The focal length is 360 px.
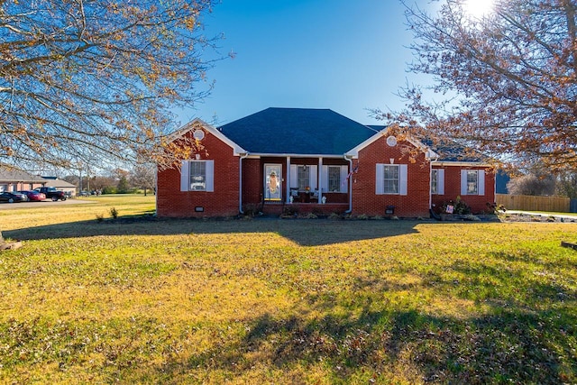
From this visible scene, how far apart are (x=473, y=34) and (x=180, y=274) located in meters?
6.92

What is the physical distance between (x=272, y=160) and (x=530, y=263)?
41.1 ft

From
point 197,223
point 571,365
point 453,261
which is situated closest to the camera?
point 571,365

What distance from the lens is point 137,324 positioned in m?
4.28

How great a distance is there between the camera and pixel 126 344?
378 centimetres

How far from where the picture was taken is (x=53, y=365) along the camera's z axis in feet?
11.2

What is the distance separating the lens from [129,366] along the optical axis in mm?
3377

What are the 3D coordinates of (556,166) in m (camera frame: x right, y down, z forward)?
(5.79, -0.56, 7.70)

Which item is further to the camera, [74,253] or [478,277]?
[74,253]

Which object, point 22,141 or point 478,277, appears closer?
point 22,141

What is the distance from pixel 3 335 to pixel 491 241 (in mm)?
11150

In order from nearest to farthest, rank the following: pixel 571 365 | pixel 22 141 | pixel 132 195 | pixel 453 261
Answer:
pixel 571 365 < pixel 22 141 < pixel 453 261 < pixel 132 195

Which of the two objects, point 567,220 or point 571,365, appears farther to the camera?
point 567,220

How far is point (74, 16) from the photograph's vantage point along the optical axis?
4859mm

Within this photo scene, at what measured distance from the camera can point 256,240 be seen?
1019 centimetres

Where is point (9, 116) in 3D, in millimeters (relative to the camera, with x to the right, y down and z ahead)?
(-4263, -1157, 5445)

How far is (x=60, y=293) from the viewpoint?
5.40 metres

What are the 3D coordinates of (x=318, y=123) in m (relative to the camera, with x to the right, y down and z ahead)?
(1.77, -4.07, 20.88)

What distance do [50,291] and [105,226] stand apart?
342 inches

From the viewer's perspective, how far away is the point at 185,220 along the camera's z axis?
51.1 feet

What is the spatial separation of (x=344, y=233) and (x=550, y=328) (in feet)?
24.4

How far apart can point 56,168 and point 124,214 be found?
44.7ft

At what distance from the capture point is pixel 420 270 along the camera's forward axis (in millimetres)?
6871
